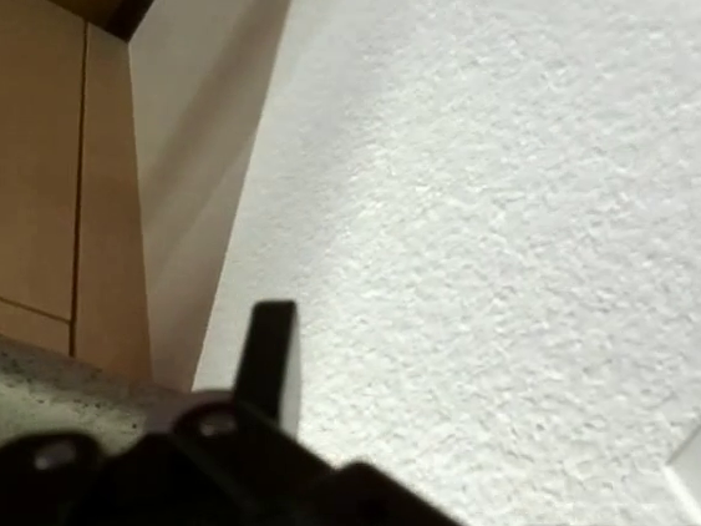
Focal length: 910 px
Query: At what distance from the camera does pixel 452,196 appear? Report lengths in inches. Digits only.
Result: 16.1
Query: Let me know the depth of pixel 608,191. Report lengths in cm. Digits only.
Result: 32.4
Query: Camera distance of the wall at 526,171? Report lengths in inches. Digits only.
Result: 14.6
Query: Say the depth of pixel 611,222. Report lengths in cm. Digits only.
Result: 31.6
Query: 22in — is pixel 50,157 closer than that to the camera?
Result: no
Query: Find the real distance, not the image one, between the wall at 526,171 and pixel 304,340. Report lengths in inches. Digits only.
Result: 6.4
